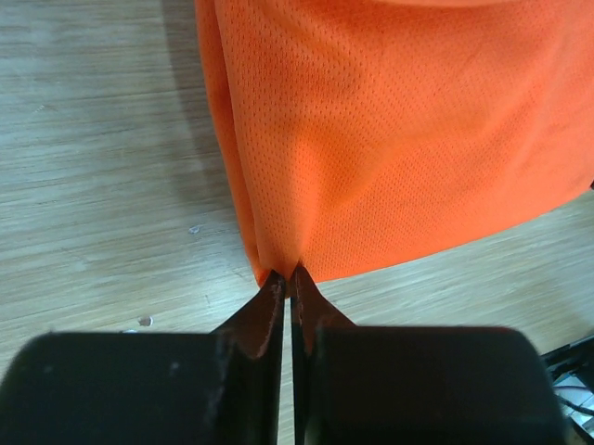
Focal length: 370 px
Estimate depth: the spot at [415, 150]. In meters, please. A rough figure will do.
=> Roughly 0.13 meters
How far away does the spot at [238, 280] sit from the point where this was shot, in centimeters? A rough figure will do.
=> Roughly 16 centimeters
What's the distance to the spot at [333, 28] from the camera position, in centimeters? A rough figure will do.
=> Roughly 10 centimeters
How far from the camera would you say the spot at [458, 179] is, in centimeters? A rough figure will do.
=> Roughly 15 centimeters
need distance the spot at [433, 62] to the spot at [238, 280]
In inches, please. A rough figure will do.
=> Roughly 4 inches
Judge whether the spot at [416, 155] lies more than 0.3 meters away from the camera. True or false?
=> False
